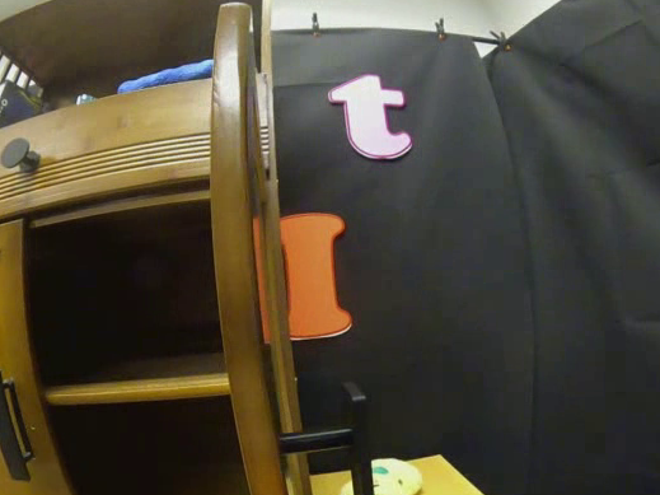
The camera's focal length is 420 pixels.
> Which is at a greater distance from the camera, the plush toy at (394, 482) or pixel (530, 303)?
pixel (530, 303)
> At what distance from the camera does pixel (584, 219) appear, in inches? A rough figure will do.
35 inches from the camera.
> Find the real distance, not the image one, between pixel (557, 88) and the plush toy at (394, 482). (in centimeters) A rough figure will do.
Just about 124 centimeters.
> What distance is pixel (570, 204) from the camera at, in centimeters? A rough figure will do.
The depth is 95 centimeters.
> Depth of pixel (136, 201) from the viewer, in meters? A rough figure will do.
Pixel (136, 201) sits about 0.41 meters away.
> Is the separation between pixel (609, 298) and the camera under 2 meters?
Yes
